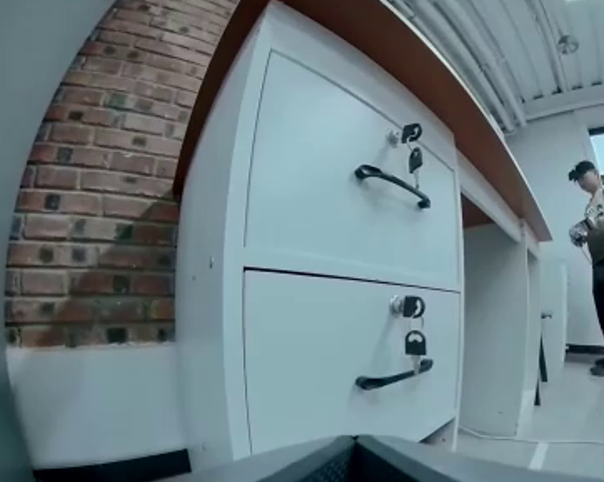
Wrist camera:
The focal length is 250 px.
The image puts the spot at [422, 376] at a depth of 23cm.
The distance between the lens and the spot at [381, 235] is 23cm.
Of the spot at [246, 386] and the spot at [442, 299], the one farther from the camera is the spot at [442, 299].
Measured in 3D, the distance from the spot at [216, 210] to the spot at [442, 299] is 27cm.
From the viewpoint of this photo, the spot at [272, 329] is 16cm away.
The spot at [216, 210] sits 19cm from the camera.
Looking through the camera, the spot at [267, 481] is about 5cm away.
